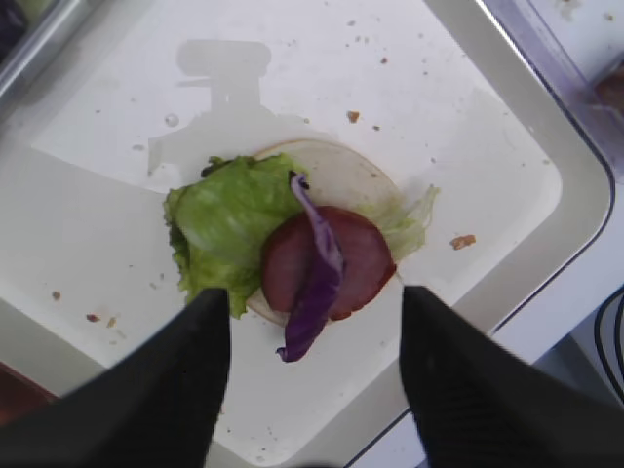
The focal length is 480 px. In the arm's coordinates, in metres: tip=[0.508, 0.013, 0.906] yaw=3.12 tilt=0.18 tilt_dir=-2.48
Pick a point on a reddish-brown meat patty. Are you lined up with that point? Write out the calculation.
Reddish-brown meat patty: at (289, 248)
Where the gripper would land: (287, 232)
Offset right in the picture: about 0.000 m
Offset up in the picture: about -0.007 m
Picture right, in the arm's axes = (cos(yaw), sin(yaw)) = (cos(3.12), sin(3.12)) = (-1.000, 0.022)
Picture up, in the arm's axes = (-sin(yaw), cos(yaw)) = (-0.022, -1.000)
Move = offset right * picture right + offset up * picture up = 0.000 * (-1.000, 0.022) + (-0.007) * (-0.022, -1.000) = (0.000, 0.007) m
Target = tip + move = (0.508, 0.013) + (0.000, 0.007) = (0.508, 0.020) m
Length of the move = sqrt(0.000^2 + 0.007^2) = 0.007 m
Lined up (within 0.02 m)? 0.007 < 0.02, so yes
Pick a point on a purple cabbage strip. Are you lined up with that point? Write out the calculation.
Purple cabbage strip: at (308, 317)
Where the gripper would land: (287, 232)
Offset right in the picture: about 0.009 m
Offset up in the picture: about -0.040 m
Picture right, in the arm's axes = (cos(yaw), sin(yaw)) = (cos(3.12), sin(3.12)) = (-1.000, 0.022)
Picture up, in the arm's axes = (-sin(yaw), cos(yaw)) = (-0.022, -1.000)
Move = offset right * picture right + offset up * picture up = 0.009 * (-1.000, 0.022) + (-0.040) * (-0.022, -1.000) = (-0.008, 0.040) m
Target = tip + move = (0.508, 0.013) + (-0.008, 0.040) = (0.500, 0.053) m
Length of the move = sqrt((-0.008)^2 + 0.040^2) = 0.041 m
Lined up (within 0.02 m)? 0.041 >= 0.02, so no
